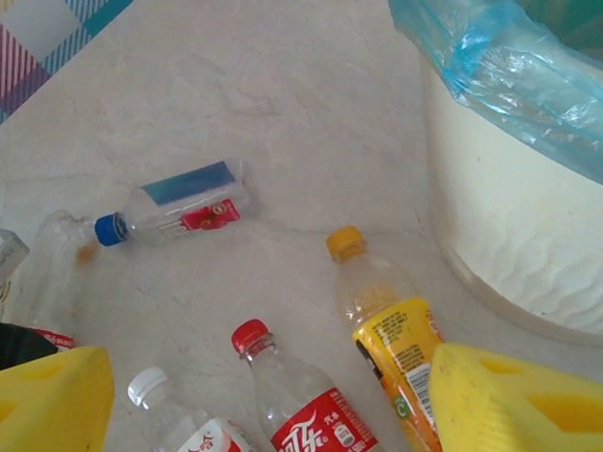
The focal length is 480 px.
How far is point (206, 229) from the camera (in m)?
0.457
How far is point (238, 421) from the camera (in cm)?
38.7
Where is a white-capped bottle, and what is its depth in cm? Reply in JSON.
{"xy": [197, 446], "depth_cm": 32.8}
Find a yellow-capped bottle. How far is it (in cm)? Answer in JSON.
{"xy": [397, 338], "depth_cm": 32.8}
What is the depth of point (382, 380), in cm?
33.2
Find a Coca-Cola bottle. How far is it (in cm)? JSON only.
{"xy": [314, 428], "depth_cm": 31.5}
